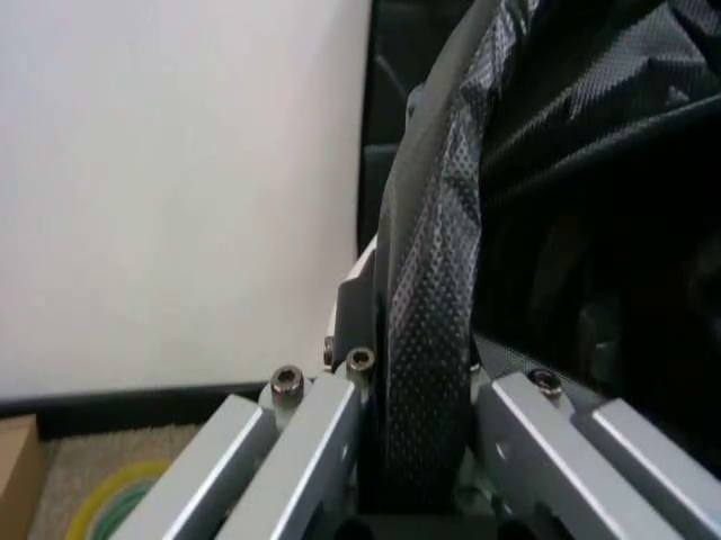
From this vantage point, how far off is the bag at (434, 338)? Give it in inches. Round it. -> 3in.
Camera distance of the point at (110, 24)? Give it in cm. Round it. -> 31cm.
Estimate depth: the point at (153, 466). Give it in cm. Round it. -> 40cm.
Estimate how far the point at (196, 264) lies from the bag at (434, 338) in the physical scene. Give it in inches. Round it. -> 15in.
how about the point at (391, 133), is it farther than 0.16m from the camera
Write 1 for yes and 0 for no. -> 1
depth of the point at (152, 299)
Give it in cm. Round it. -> 42cm.
